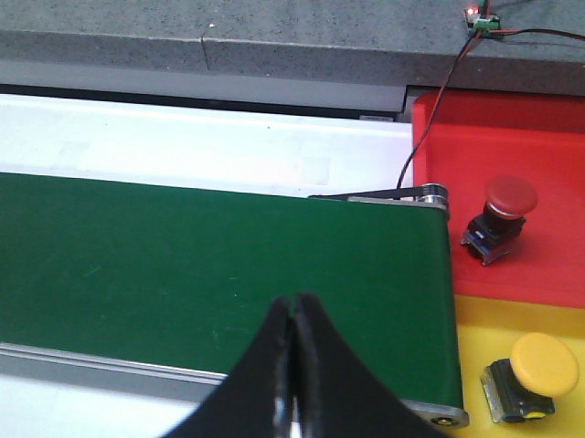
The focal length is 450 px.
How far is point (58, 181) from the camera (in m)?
0.386
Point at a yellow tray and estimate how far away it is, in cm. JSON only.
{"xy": [490, 324], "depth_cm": 35.3}
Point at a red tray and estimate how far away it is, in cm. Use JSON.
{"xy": [484, 136], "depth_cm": 49.3}
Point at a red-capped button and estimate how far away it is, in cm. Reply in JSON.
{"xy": [510, 195], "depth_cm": 34.2}
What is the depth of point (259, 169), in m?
0.484
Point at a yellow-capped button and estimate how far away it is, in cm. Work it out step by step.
Position in the image: (543, 362)
Opposite edges: (523, 386), (564, 345)
Span in the image = sqrt((564 - 523)^2 + (386 - 345)^2) = 58 px
Physical span ≈ 3.6 cm
Depth = focal length * physical span / span in the image = 450 * 3.6 / 58 = 27.9 cm
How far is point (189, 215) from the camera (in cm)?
35.7
